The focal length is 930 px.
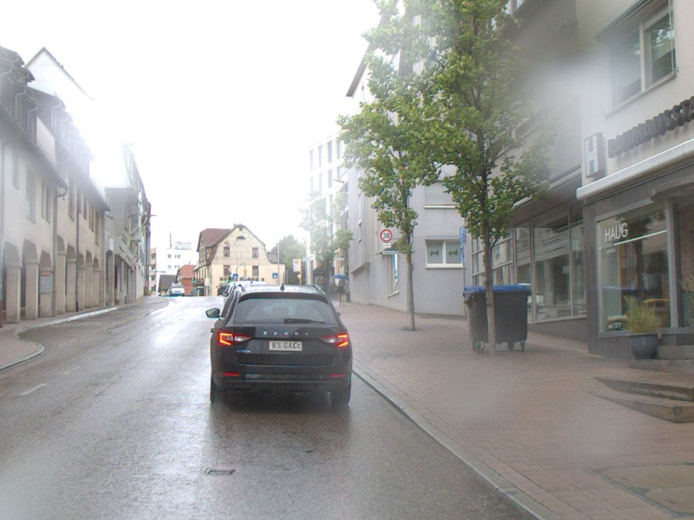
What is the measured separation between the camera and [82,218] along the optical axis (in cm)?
5092

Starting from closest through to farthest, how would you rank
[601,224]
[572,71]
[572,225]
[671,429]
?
[671,429] < [601,224] < [572,71] < [572,225]

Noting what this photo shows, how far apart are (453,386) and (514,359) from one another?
13.5ft

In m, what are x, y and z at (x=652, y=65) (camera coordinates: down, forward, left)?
(-3.11, 15.89, -5.11)

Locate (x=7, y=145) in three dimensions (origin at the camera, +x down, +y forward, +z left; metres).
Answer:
(-3.76, 31.59, 11.72)

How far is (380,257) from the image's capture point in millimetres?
53016

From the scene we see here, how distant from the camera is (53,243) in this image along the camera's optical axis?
4122 cm

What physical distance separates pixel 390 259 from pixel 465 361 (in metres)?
33.5

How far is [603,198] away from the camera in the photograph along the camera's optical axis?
17.7m

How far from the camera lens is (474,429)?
971 centimetres

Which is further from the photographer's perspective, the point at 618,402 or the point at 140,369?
the point at 140,369

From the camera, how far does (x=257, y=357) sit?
10.6 metres

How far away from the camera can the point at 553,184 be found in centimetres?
2017

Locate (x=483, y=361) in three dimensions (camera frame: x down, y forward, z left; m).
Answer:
(1.75, 16.89, -2.45)

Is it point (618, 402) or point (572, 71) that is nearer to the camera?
point (618, 402)

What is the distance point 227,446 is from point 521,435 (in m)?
2.91

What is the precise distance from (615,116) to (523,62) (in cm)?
218

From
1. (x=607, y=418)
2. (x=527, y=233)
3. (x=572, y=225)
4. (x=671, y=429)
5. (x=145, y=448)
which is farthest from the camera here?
(x=527, y=233)

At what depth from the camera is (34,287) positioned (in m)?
37.9

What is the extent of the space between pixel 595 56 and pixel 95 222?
4361cm

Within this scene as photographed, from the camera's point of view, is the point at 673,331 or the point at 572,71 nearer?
the point at 673,331

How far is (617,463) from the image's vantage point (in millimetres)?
7660

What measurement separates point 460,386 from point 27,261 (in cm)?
2888
